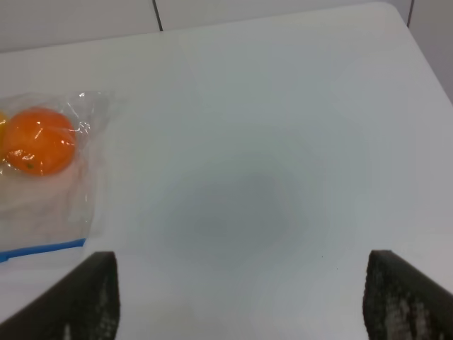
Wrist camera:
[request] how far from the orange are the gripper tips right now
[reply] roughly 40.2 centimetres
